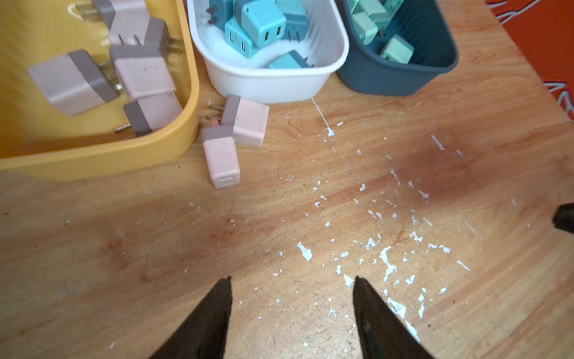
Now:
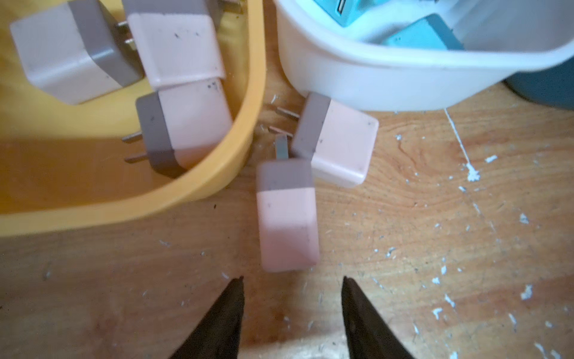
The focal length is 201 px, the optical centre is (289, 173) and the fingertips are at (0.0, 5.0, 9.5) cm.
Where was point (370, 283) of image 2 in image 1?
[279, 195]
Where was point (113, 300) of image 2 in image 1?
[118, 229]
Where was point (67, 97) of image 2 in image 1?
[70, 110]
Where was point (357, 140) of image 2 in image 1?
[257, 117]
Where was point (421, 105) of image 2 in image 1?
[295, 97]
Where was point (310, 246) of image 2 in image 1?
[233, 162]
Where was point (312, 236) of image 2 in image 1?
[234, 158]
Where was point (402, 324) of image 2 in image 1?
[299, 212]
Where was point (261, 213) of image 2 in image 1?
[206, 151]
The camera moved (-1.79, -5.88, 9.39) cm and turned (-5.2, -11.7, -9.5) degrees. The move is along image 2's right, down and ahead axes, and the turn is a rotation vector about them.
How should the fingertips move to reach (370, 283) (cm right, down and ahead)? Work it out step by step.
In image 1: (279, 195)
Lens distortion: small
Without the rotation = (279, 195) rotated by (5.2, 11.7, 9.5) degrees = (318, 178)
Shift in y = 178 - 283 = -105 px
Pixels from centre = 178 - 173 = 5 px
Depth = (focal length * move down - pixels from centre * move ahead) / shift = (201 * (-5.88) - 5 * 9.39) / (-105) = (-1181.88 - 46.95) / (-105) = -1228.83 / (-105) = 11.7 cm
Right of the camera: about 4.7 cm
Down from the camera: about 6.0 cm
From the fingertips = (right, down, depth) - fingertips = (4.7, 6.0, 11.7) - (0.0, 5.0, 9.5) = (4.7, 1.0, 2.2) cm
Between the fingers? no
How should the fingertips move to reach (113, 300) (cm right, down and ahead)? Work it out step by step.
In image 1: (118, 229)
Lens distortion: small
Without the rotation = (118, 229) rotated by (5.2, 11.7, 9.5) degrees = (176, 182)
Shift in y = 182 - 300 = -118 px
Pixels from centre = 182 - 173 = 9 px
Depth = (focal length * move down - pixels from centre * move ahead) / shift = (201 * (-5.88) - 9 * 9.39) / (-118) = (-1181.88 - 84.51) / (-118) = -1266.39 / (-118) = 10.7 cm
Right of the camera: about -9.4 cm
Down from the camera: about 6.3 cm
From the fingertips = (right, down, depth) - fingertips = (-9.4, 6.3, 10.7) - (0.0, 5.0, 9.5) = (-9.4, 1.3, 1.2) cm
Between the fingers? no
